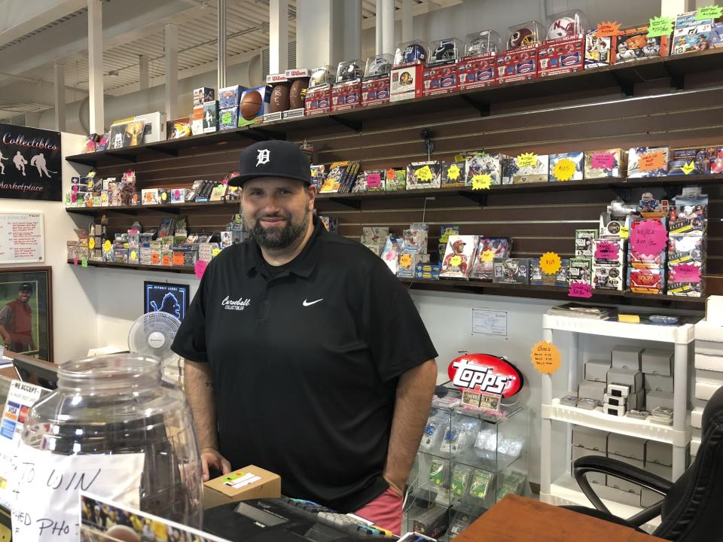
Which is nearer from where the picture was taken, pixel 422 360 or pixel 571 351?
pixel 422 360

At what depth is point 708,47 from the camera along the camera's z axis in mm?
2346

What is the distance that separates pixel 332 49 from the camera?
4.00 metres

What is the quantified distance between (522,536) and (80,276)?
5.83 metres

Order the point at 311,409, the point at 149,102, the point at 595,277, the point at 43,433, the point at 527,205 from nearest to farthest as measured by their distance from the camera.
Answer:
the point at 43,433 < the point at 311,409 < the point at 595,277 < the point at 527,205 < the point at 149,102

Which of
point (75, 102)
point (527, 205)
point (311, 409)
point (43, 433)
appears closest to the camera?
point (43, 433)

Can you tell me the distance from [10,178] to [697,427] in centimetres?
560

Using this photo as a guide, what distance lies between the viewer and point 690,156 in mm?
2451

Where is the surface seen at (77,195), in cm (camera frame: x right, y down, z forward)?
(-277, -74, 546)

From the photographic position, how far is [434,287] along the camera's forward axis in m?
3.52

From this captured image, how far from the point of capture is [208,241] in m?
4.39

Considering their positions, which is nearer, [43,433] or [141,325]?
[43,433]

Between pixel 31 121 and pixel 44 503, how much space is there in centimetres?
1294

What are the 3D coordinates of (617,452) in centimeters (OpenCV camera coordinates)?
(126, 90, 277)

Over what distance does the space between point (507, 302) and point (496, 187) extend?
722 mm

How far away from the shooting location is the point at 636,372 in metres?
2.69

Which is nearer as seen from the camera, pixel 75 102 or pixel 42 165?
pixel 42 165

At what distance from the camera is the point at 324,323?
1739 mm

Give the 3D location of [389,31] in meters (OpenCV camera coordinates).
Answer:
(0.19, -1.64, 3.83)

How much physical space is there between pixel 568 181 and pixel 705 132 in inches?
26.1

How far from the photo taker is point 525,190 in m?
3.03

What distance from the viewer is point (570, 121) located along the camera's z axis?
3.01 m

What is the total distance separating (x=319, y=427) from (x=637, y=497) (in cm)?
184
